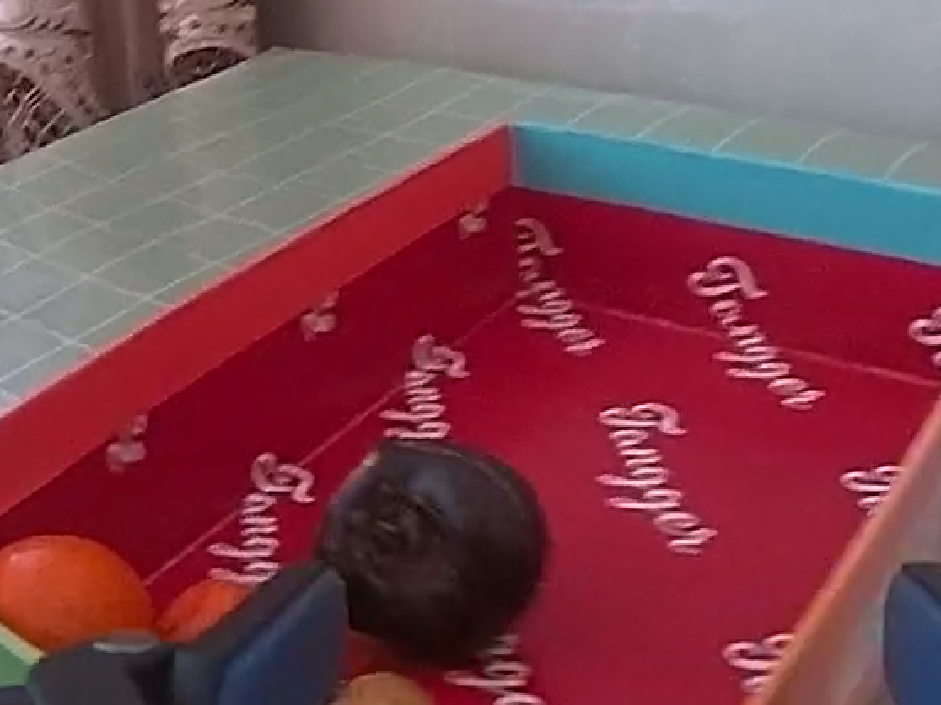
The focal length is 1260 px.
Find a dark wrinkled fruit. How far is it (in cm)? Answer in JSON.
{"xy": [435, 540], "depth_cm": 24.2}
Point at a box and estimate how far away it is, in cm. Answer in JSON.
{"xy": [752, 380], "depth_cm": 35.2}
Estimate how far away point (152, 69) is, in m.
0.76
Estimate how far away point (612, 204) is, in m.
0.38
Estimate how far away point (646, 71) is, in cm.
63.9
